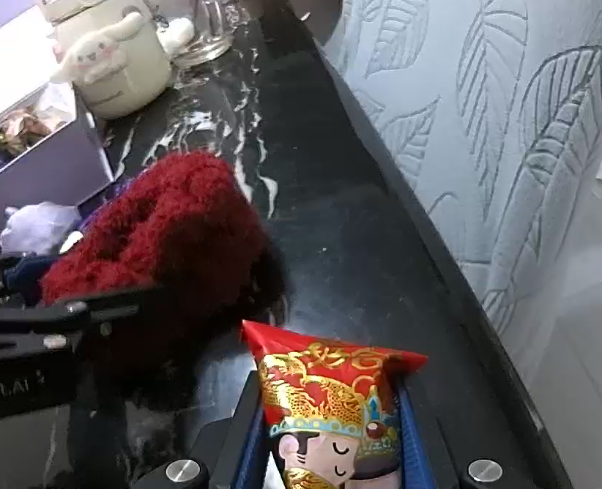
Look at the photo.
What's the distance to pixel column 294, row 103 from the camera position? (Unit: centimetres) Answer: ~32.0 cm.
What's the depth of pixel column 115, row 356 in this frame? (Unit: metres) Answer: ~0.161 m.
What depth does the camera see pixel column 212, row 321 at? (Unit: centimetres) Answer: ~19.0 cm.
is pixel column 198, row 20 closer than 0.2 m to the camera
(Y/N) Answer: N.
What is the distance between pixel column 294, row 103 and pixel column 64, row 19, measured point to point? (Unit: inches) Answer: ~9.1 in.
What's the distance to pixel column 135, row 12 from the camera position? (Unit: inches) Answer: ~13.7 in.
